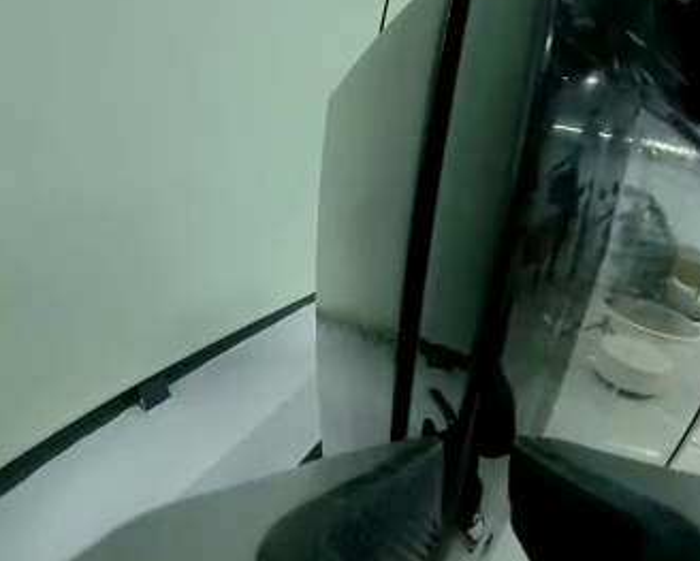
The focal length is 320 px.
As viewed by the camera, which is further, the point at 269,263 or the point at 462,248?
the point at 269,263

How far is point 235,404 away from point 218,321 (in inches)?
8.72

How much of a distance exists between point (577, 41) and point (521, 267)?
65 millimetres

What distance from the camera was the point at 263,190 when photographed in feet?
3.04

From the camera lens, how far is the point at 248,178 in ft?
2.85

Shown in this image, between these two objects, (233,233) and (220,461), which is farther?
(233,233)

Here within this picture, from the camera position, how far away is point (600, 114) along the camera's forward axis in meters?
0.07

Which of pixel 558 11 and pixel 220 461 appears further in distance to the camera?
pixel 220 461

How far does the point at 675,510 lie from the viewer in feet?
0.10

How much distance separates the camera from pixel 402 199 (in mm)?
125

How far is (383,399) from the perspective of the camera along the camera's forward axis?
15.2 centimetres

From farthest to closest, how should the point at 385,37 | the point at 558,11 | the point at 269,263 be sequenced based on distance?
the point at 269,263 → the point at 385,37 → the point at 558,11

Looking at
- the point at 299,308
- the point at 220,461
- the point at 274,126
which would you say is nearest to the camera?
the point at 220,461

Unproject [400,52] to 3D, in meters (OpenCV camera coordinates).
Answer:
(0.016, -0.105, 0.131)

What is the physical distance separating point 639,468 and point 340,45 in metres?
1.22

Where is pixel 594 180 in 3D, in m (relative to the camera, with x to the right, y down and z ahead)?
(0.070, -0.031, 0.074)

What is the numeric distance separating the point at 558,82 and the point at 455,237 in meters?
0.05

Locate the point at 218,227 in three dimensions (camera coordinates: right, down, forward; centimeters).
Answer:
(-33.0, -12.9, 83.7)

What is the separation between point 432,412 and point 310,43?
41.58 inches

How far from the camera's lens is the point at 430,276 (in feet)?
0.36

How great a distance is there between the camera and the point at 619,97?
0.07 m

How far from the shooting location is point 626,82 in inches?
2.55

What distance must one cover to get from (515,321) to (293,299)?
1118mm
